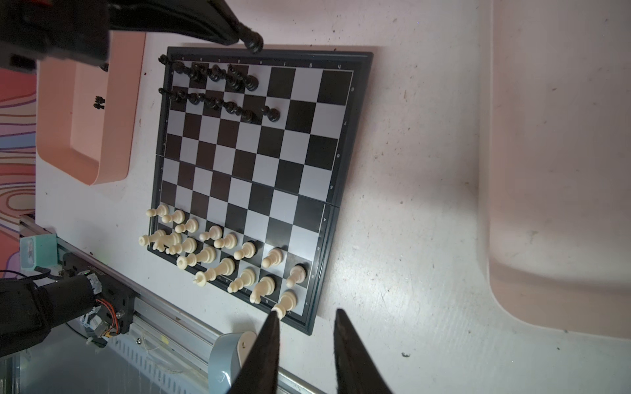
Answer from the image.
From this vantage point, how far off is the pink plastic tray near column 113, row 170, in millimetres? 324 millimetres
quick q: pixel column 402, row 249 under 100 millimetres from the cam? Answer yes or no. no
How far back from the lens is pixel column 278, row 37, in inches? 9.3 inches
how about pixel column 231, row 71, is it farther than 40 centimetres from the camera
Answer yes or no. no
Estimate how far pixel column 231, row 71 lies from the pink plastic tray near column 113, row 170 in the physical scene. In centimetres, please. 24.7 centimetres
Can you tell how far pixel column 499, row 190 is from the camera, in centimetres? 17.0 centimetres
